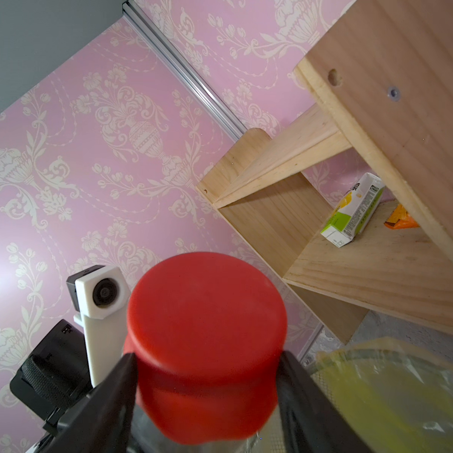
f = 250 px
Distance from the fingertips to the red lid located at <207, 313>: 0.020 m.
